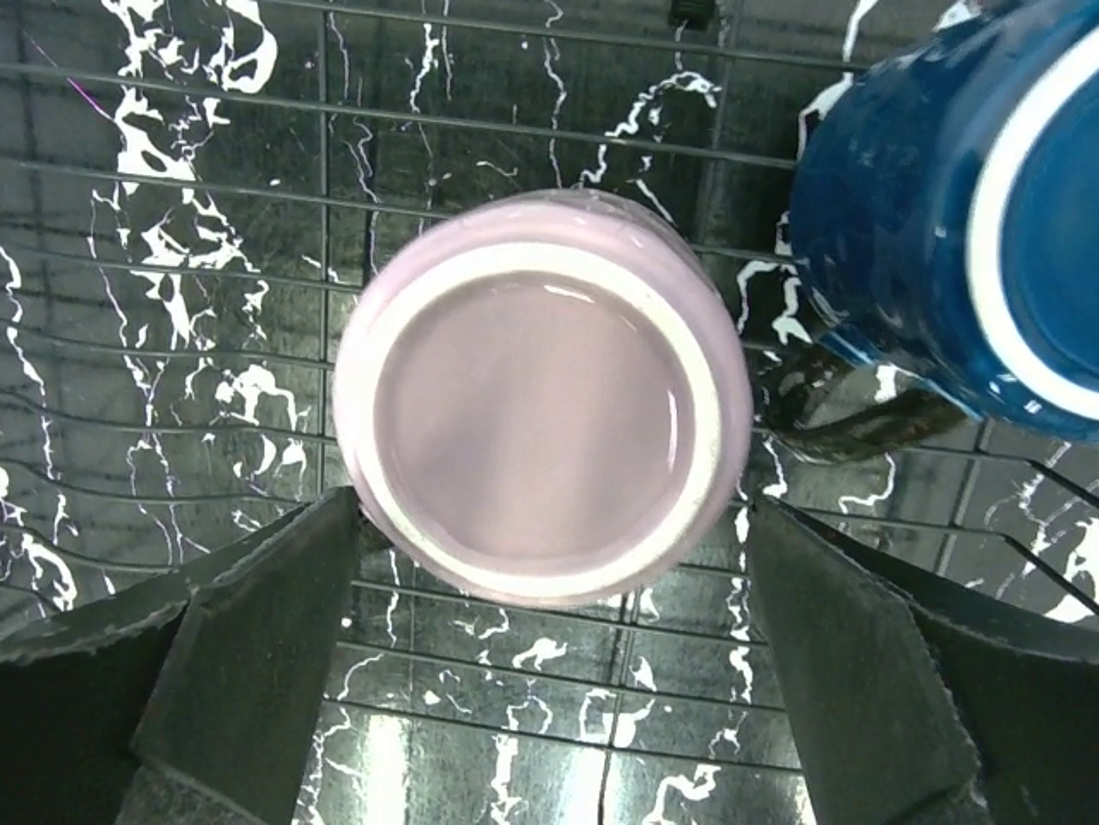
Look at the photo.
Which side should I shove the dark navy blue cup near x=945, y=207 from, left or right, so it slides out of the frame across the closer side edge?
=> left
If you counted objects on each side of the photo's vertical midline, which side's count, right or left, would include the dark navy blue cup near x=945, y=207?
=> right
